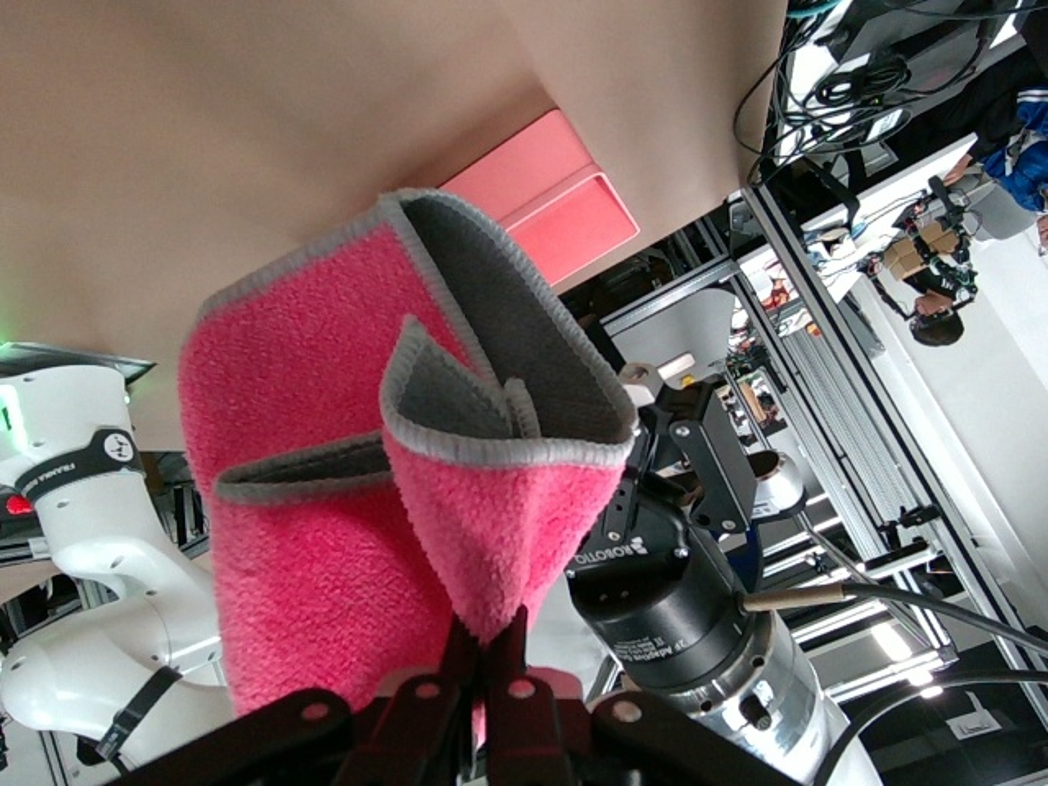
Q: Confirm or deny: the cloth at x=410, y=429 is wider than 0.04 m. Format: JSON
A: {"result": true}
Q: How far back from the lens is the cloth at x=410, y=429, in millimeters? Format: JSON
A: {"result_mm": 128}
